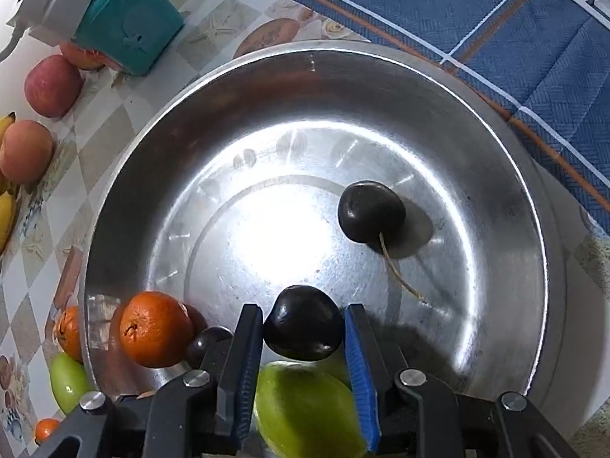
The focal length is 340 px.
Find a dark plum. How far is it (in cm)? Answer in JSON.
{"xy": [304, 329], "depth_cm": 11.1}
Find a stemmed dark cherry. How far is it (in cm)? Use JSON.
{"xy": [371, 211], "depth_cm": 12.7}
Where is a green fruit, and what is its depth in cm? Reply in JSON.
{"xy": [306, 424], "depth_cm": 10.3}
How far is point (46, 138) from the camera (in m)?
0.288
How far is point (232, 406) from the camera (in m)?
0.072
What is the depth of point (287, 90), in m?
0.166
